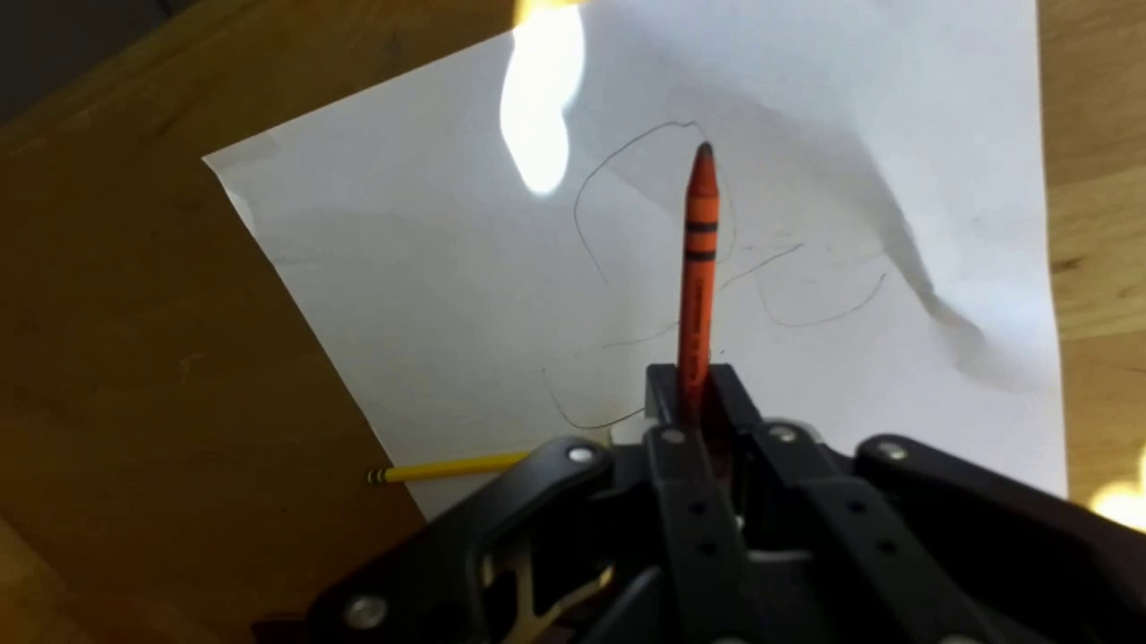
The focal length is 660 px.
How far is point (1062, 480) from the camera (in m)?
0.232
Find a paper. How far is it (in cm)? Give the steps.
Location: (403, 269)
Endpoints: (260, 248), (1046, 248)
Apparent size = 1046 - 260 = 786 px
Real size ≈ 29.0 cm
Distance from the camera = focal length · real size / apparent size = 660 · 29.0 / 786 = 24.4 cm
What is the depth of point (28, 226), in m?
0.324
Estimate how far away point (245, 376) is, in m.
0.332
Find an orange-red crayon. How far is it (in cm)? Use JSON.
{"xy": [699, 286], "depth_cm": 14.9}
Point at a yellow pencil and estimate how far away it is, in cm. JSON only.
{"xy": [457, 466], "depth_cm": 31.3}
